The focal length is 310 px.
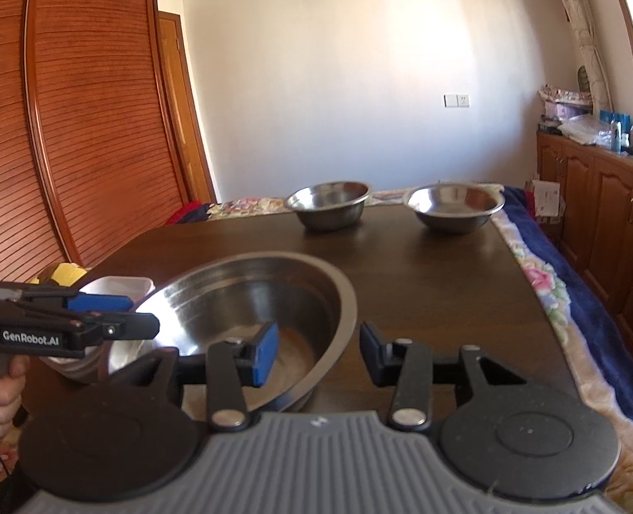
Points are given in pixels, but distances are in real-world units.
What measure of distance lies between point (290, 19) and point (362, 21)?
1.630 ft

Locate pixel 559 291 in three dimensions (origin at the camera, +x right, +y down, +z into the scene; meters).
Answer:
(0.578, 0.082, 0.559)

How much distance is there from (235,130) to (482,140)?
5.837 ft

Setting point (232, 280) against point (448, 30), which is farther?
point (448, 30)

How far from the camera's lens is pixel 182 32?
1.804 metres

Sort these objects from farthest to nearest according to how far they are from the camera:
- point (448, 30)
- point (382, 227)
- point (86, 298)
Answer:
point (448, 30) → point (382, 227) → point (86, 298)

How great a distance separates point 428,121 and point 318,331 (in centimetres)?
198.7

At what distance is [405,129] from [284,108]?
84.9 centimetres

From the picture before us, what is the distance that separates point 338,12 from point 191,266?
6.662 feet

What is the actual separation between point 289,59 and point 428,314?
2.123m

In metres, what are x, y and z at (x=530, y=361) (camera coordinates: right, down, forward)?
(0.144, 0.070, 0.161)

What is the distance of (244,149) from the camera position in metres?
2.202

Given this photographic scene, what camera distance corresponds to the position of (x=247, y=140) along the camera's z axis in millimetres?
2162

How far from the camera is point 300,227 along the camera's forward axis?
44.1 centimetres

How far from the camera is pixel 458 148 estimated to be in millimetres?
1793

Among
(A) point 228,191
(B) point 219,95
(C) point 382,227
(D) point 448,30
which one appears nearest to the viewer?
(C) point 382,227

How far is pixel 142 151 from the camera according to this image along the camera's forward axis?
3.594 ft

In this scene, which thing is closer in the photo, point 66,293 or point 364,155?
point 66,293

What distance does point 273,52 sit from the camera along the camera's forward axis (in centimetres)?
179.3

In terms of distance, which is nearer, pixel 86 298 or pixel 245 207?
pixel 86 298

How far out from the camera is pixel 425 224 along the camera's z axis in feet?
1.217

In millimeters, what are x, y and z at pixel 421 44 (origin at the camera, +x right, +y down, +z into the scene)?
(666, -1364, 1534)

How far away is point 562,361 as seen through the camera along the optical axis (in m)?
0.150
